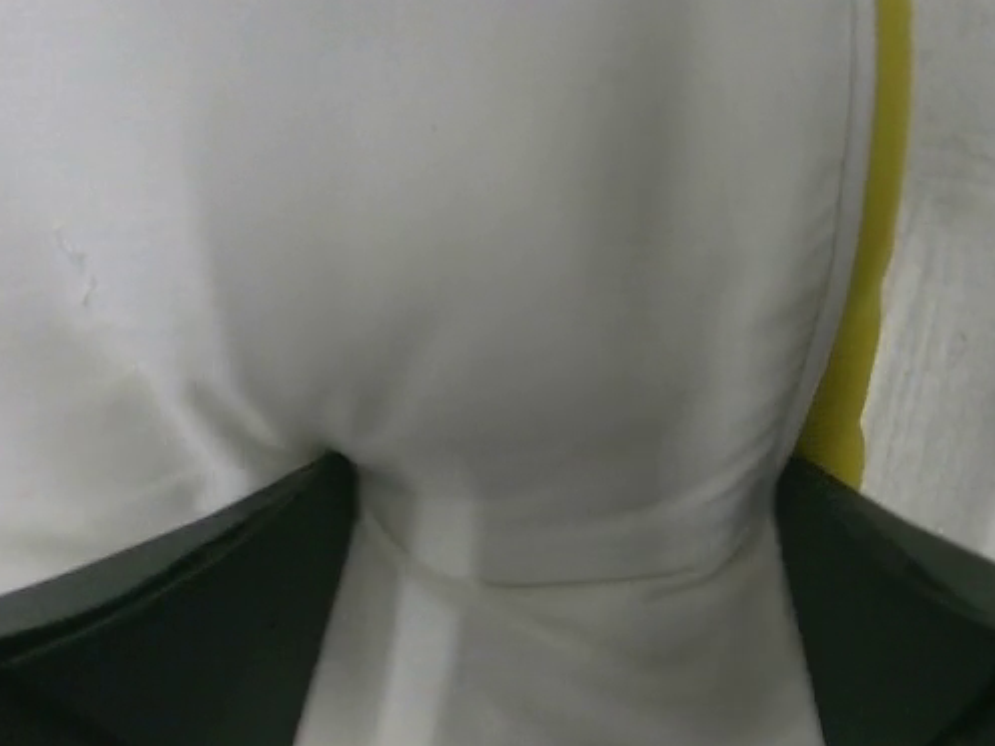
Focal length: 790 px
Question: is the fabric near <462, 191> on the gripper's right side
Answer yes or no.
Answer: No.

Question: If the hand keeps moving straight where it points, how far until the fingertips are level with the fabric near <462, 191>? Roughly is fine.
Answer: Approximately 4 cm.

